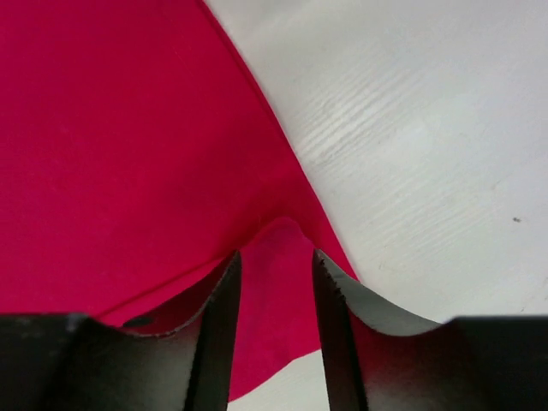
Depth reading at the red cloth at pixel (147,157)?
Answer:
177 millimetres.
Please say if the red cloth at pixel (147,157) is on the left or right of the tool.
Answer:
Left.
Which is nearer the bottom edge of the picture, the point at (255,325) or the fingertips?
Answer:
The point at (255,325).
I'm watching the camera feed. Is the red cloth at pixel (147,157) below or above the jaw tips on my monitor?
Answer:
Above.
